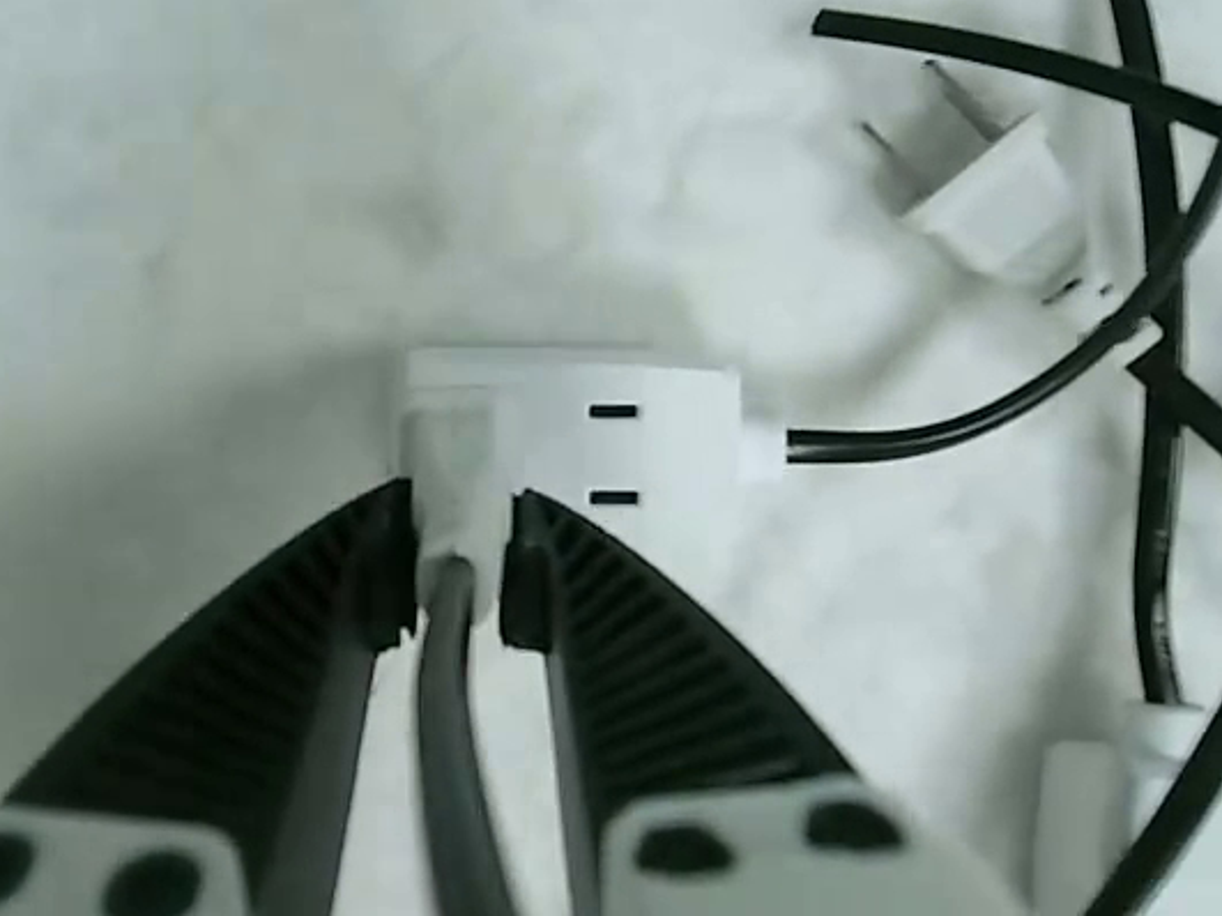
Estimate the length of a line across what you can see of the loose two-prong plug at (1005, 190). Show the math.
Actual size ≈ 2.3 cm
Opposite edges: (954, 259), (1048, 135)
Apparent size = √((1048 − 954)² + (259 − 135)²) = 156 px
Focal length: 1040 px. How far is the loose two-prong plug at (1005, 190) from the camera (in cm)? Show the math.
Depth = focal length × actual size / apparent size = 1040 × 2.3 / 156 = 15.3 cm
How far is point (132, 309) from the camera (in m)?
0.16
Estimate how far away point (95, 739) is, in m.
0.09
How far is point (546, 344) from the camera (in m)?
0.16
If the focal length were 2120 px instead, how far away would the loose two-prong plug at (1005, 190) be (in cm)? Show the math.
Depth = focal length × actual size / apparent size = 2120 × 2.3 / 156 = 31.3 cm
